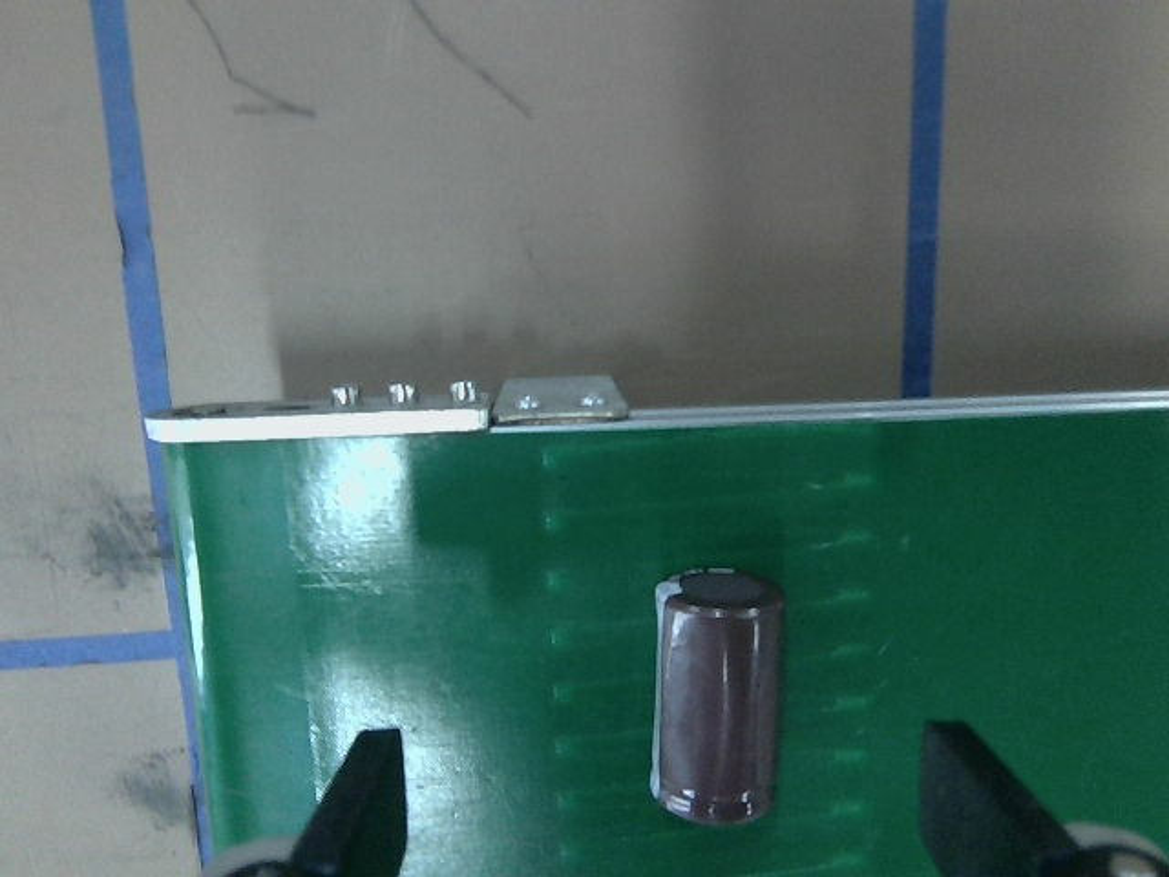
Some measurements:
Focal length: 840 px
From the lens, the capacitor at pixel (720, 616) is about 0.20 m away.
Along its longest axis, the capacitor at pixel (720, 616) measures 0.06 m.
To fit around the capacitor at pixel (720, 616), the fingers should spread 0.03 m.
